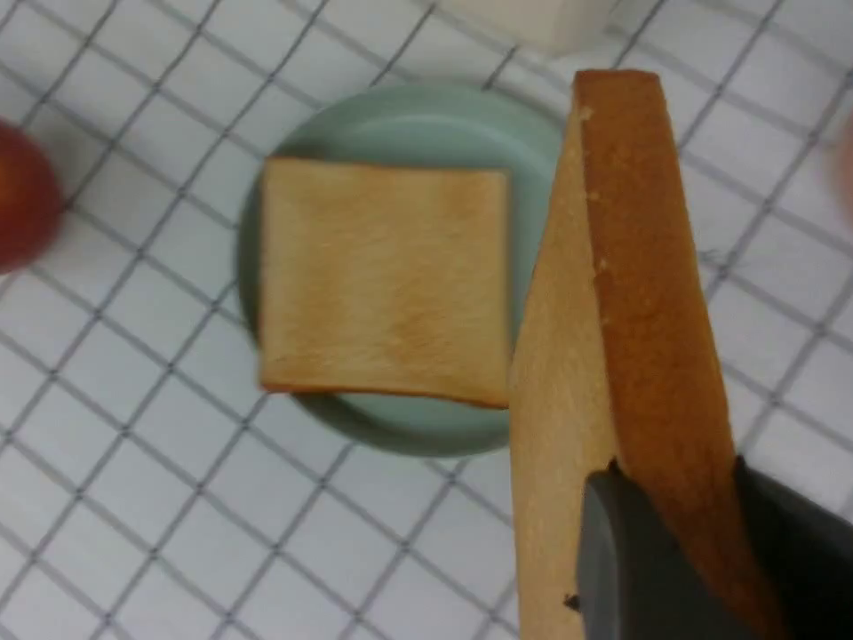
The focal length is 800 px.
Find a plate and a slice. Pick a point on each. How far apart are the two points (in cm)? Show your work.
Plate: pixel (411, 125), depth ≈ 40.8 cm
Slice: pixel (384, 269), depth ≈ 37.1 cm
Difference across the image ≈ 7.7 cm
Depth difference = 40.8 - 37.1 = 3.7 cm
Straight-line distance = sqrt(difference across the image^2 + depth difference^2) = sqrt(7.7^2 + 3.7^2) = 8.5 cm
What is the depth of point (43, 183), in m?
0.38
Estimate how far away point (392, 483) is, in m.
0.39
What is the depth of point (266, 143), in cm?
42.5
